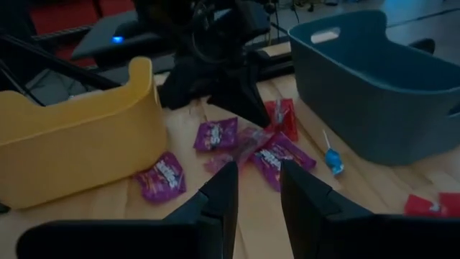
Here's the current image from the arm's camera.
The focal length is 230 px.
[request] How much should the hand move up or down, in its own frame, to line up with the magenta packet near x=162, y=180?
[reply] 12.0 centimetres down
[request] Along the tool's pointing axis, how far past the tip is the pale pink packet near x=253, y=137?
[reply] 24.5 centimetres
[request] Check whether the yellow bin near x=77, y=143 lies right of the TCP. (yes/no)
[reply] no
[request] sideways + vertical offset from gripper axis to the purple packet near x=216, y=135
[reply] 3.6 centimetres left, 8.5 centimetres down
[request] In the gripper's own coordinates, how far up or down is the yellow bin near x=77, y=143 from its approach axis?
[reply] 5.7 centimetres down
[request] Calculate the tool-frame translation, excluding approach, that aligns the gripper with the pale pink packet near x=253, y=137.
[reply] 2.2 centimetres right, 8.4 centimetres down
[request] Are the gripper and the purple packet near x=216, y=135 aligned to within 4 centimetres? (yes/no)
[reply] no
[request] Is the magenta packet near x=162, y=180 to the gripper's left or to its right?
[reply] left
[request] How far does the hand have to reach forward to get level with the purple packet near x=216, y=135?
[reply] 25.4 centimetres
